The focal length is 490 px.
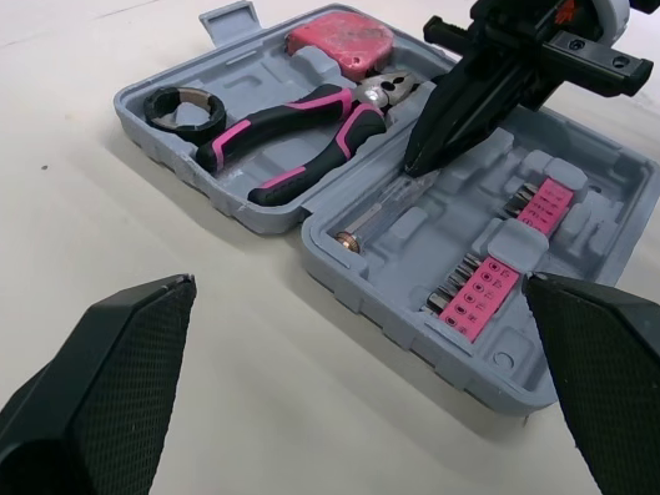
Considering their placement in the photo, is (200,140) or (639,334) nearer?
(639,334)

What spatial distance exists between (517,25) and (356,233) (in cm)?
11.7

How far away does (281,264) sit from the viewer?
20.7 cm

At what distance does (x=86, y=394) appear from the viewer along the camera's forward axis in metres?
0.059

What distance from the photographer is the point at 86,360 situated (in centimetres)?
6.3

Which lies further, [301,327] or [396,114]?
[396,114]

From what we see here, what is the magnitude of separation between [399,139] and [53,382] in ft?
0.723

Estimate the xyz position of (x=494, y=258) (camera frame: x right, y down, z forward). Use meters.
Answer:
(0.071, 0.005, 0.215)

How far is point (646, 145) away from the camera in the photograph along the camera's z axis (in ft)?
1.040

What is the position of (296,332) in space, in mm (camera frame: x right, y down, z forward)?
(-14, 33, 188)

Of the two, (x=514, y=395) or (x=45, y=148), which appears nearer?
(x=514, y=395)

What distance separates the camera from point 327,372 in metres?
0.180

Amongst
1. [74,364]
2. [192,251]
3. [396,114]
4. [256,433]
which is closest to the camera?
[74,364]

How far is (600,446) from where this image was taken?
7.6 cm

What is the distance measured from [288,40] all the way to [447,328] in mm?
214

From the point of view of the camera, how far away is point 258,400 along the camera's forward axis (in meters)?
0.169

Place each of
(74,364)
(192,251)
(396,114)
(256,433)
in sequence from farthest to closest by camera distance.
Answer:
(396,114)
(192,251)
(256,433)
(74,364)

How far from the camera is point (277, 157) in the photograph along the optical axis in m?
0.241

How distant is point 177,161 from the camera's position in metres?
0.220

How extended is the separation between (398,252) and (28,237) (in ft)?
0.507

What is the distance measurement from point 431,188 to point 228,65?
0.439 feet

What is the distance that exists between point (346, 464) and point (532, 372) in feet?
0.256

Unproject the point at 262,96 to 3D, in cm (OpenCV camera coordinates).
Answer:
(-3.8, -8.3, 26.9)
